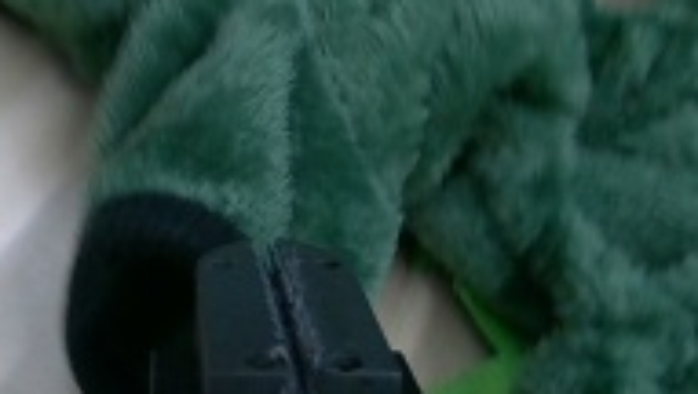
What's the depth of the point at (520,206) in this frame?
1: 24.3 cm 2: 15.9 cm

2

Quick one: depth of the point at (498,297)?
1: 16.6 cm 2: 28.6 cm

1

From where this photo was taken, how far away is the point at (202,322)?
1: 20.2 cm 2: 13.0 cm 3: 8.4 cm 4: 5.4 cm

3

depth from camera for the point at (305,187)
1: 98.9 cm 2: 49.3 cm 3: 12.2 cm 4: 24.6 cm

3

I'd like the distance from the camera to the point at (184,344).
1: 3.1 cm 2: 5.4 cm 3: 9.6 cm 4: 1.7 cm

3

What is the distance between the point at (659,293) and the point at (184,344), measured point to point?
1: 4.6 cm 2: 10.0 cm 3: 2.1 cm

2

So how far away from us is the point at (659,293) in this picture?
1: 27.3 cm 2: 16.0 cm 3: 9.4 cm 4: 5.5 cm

2

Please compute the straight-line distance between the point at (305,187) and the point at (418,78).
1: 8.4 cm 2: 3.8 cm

2

